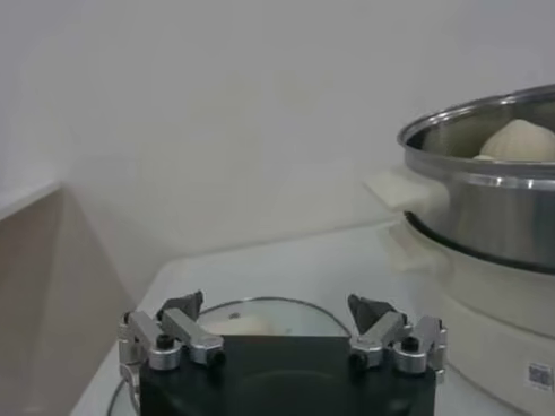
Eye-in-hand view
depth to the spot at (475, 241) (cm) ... 27.3
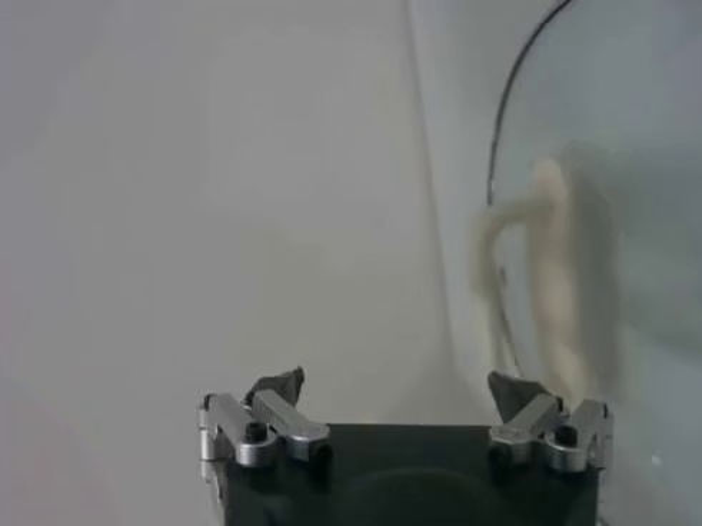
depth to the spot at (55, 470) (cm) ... 62.1
